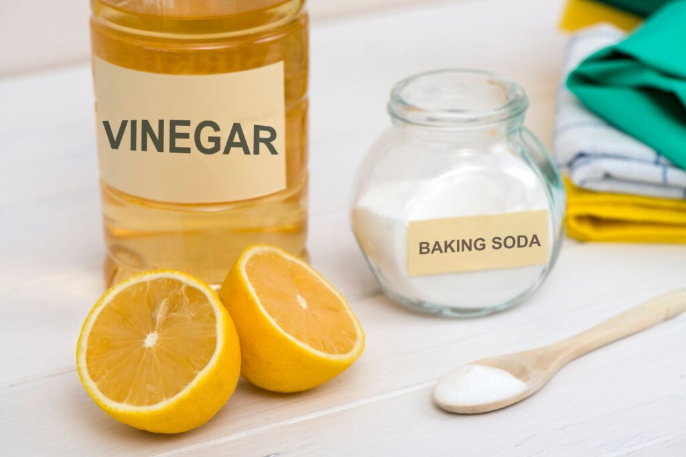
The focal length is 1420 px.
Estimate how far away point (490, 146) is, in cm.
63.1
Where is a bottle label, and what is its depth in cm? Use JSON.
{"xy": [191, 133], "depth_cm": 61.0}
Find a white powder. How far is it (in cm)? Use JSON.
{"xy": [441, 203], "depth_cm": 62.3}
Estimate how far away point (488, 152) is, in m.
0.630
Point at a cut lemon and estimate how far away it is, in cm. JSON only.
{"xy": [160, 352], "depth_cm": 55.3}
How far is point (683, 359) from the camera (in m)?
0.613
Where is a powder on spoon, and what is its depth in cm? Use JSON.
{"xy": [476, 387], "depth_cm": 57.9}
